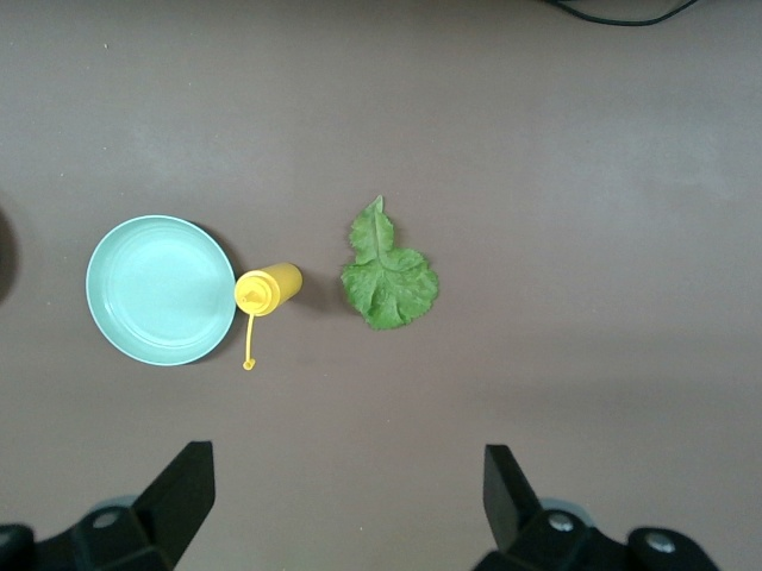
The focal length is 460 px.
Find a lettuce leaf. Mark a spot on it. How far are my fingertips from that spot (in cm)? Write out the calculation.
Where the fingertips would meet: pixel (353, 455), depth ≈ 16.4 cm
Lettuce leaf: pixel (389, 282), depth ≈ 60.0 cm
Ahead = object depth − fingertip depth = 60.0 − 16.4 = 43.6 cm
Right of the fingertips ≈ 1.8 cm
Down from the fingertips ≈ -6.6 cm
Distance = √(ahead² + right² + down²) = √(43.6² + 1.8² + (-6.6)²) = 44.1 cm
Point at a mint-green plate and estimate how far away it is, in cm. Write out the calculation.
Position in the image: (160, 282)
Edges: (160, 215), (160, 364)
Span in the image = 364 − 215 = 149 px
Real span ≈ 19.7 cm
Depth = focal length × real span / span in the image = 460 × 19.7 / 149 = 60.8 cm
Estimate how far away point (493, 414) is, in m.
0.63
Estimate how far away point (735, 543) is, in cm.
65.2
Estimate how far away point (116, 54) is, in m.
0.58
